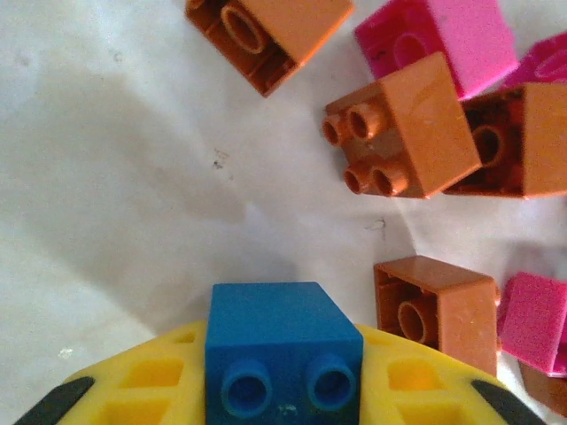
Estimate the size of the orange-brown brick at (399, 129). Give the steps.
True size ≈ 3.1 cm
Opposite edges: (377, 80), (429, 196)
Apparent size = √((429 - 377)² + (196 - 80)²) = 127 px
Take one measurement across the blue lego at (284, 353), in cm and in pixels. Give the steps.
True size ≈ 3.1 cm
Opposite edges: (205, 353), (361, 353)
Apparent size = 361 - 205 = 156 px
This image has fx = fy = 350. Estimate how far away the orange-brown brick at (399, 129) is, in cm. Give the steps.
Distance from the camera = focal length × true size / apparent size = 350 × 3.1 / 127 = 8.5 cm
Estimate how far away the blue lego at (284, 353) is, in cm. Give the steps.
Distance from the camera = focal length × true size / apparent size = 350 × 3.1 / 156 = 7.0 cm
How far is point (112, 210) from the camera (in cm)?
9.5
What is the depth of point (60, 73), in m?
0.088
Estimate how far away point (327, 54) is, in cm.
10.8
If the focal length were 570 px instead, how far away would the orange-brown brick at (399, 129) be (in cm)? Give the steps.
Distance from the camera = focal length × true size / apparent size = 570 × 3.1 / 127 = 13.9 cm
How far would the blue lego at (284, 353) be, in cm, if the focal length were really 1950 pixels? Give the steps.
Distance from the camera = focal length × true size / apparent size = 1950 × 3.1 / 156 = 38.8 cm
